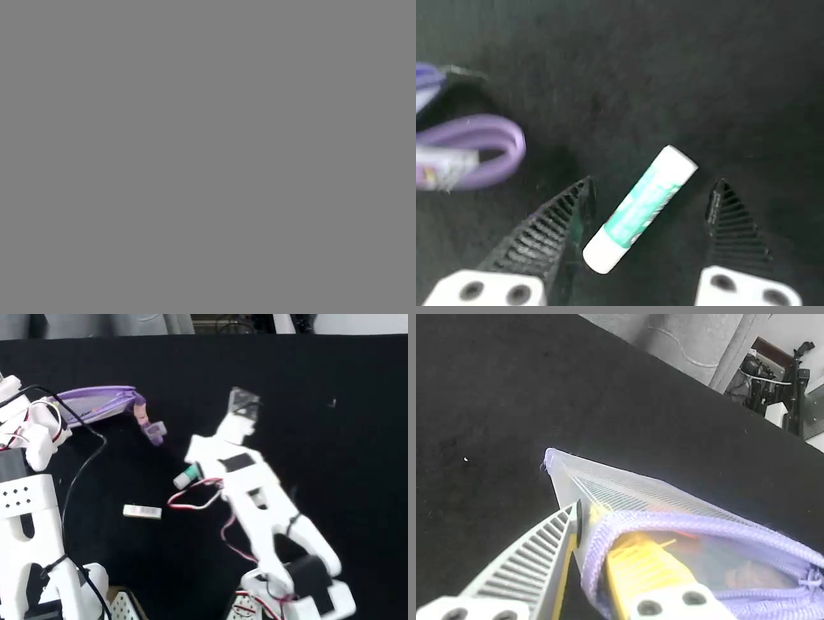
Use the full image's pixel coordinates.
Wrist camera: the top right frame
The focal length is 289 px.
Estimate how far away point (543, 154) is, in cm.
20.6
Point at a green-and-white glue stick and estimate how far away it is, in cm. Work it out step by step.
Position in the image: (638, 207)
Edges: (590, 266), (683, 154)
Apparent size = √((683 - 590)² + (266 - 154)²) = 146 px
Physical size ≈ 8.2 cm
Distance from the camera = focal length × physical size / apparent size = 289 × 8.2 / 146 = 16.2 cm
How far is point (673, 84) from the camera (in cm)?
17.1
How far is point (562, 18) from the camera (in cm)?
20.2
